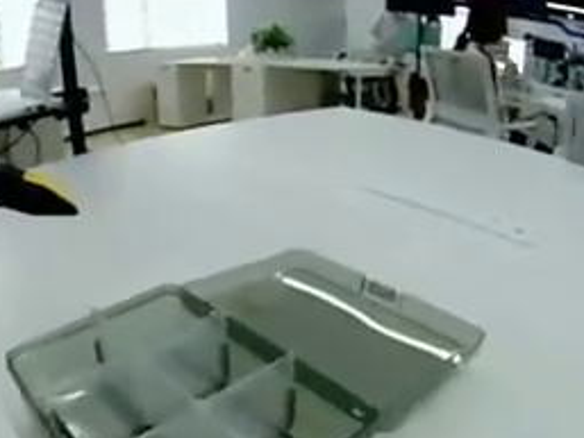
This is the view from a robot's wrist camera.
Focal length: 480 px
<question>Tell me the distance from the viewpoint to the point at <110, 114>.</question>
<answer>471.3 cm.</answer>
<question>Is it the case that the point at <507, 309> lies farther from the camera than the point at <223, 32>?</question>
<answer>No.</answer>
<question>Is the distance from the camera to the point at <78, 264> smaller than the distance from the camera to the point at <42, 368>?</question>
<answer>No.</answer>
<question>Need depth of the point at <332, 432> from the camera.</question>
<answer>21.0 cm.</answer>
